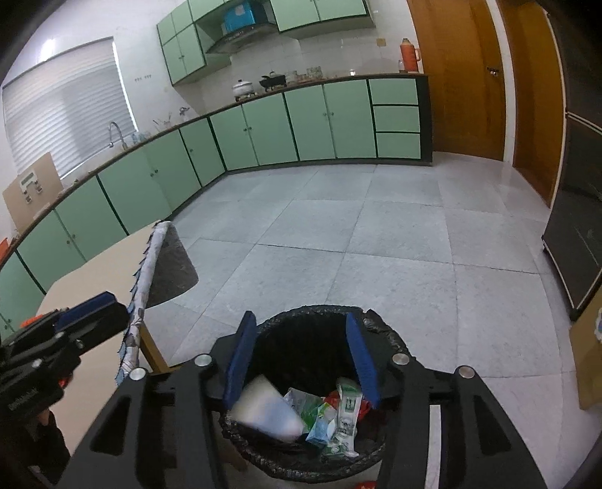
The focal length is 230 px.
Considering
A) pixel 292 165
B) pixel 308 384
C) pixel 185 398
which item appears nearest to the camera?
pixel 185 398

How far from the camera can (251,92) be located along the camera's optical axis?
2.02 meters

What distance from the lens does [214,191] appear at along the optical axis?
2.21 meters

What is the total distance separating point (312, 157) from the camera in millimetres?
2051

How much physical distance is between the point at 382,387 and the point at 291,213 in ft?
4.63

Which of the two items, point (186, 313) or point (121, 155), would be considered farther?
point (121, 155)

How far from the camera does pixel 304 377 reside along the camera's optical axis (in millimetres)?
498

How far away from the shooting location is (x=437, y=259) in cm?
88.5

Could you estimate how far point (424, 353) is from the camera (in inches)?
23.84

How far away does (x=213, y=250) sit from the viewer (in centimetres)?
132.1

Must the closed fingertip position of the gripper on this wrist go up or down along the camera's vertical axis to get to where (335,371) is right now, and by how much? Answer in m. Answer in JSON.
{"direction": "down", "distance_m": 0.237}

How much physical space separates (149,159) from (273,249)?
1.50 m

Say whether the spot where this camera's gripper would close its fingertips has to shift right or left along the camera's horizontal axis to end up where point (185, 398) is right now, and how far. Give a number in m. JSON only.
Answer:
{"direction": "left", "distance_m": 0.040}

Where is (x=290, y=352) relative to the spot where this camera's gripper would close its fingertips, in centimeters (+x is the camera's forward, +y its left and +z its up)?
(34.6, 2.6, -17.3)

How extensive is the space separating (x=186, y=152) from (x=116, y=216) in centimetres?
96.0

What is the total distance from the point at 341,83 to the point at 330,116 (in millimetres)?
325

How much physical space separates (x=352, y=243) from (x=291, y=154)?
1425 millimetres

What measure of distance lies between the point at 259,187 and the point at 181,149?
0.92 metres

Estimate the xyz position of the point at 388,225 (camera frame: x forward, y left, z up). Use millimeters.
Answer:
(1146, -451, 162)

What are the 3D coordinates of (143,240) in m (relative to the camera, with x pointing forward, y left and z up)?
(0.415, 0.343, 0.034)

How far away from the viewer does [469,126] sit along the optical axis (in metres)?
1.63

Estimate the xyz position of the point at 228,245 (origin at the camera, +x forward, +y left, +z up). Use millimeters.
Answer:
(1316, 432, 61)

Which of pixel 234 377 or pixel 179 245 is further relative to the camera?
pixel 179 245

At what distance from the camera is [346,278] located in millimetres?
927

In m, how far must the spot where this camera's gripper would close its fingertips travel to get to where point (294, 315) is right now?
0.34

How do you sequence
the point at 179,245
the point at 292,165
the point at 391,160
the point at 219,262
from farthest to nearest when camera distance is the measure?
the point at 292,165
the point at 391,160
the point at 219,262
the point at 179,245

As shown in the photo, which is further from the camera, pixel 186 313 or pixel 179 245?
pixel 186 313
